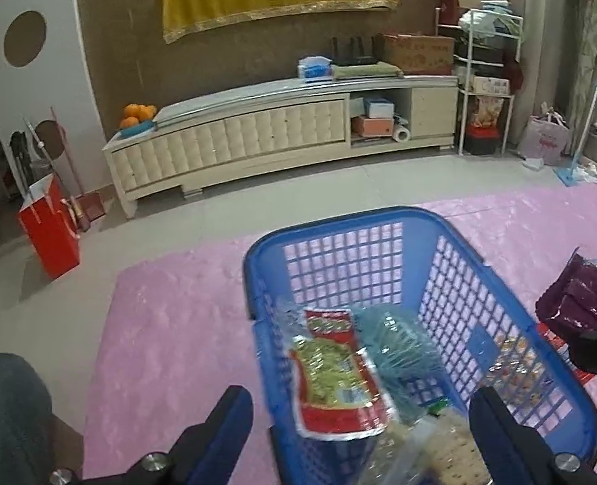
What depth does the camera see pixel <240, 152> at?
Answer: roughly 157.3cm
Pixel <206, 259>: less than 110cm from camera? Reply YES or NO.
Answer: YES
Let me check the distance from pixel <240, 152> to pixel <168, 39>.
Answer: roughly 69.0cm
